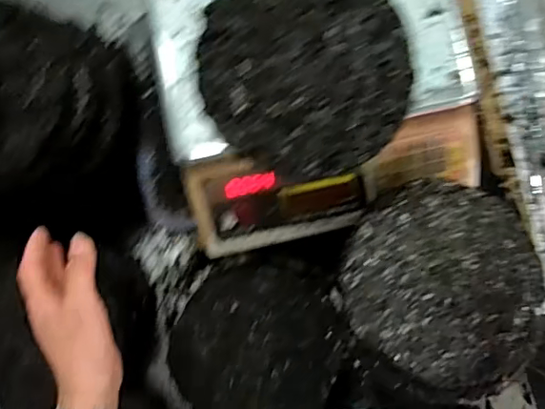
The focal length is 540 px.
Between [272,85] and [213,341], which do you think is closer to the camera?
[272,85]

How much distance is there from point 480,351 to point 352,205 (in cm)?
21.0

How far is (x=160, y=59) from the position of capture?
0.582 meters

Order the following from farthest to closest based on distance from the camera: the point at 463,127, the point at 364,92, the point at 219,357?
the point at 219,357, the point at 463,127, the point at 364,92

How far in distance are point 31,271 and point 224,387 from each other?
0.293 metres

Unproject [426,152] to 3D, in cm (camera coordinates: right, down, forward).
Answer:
(17.3, -5.9, 59.3)

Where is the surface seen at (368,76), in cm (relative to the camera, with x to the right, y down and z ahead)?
(9.1, -12.1, 50.3)

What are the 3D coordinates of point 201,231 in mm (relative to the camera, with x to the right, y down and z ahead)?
(-82, 31, 632)

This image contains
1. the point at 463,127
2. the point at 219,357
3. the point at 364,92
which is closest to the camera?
the point at 364,92

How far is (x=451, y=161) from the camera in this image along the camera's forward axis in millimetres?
604

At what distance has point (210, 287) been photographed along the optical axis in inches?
27.61

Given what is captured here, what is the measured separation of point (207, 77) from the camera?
1.679ft

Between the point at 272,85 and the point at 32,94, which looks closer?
the point at 272,85

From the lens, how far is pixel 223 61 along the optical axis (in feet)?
1.663

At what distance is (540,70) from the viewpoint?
2.114 ft

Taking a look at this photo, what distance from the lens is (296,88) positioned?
49.9 cm

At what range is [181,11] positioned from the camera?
1.919 ft

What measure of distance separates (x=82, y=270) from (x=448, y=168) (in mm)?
402

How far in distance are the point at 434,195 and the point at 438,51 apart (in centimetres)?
15.4

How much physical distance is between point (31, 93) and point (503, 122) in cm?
55.3

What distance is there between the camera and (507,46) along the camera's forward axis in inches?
26.07

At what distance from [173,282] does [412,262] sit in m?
0.413

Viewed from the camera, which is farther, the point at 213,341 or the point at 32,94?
the point at 213,341
